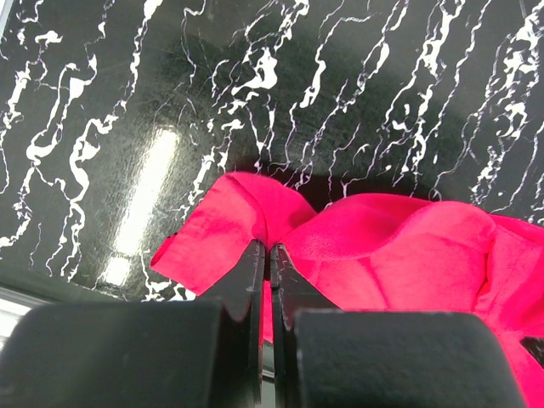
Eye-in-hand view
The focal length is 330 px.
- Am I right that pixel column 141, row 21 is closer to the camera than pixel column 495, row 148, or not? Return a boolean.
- True
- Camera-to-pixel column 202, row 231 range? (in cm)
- 34.8 centimeters
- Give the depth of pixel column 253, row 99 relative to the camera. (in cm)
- 34.7 centimeters
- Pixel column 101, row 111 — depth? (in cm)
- 32.9 centimeters
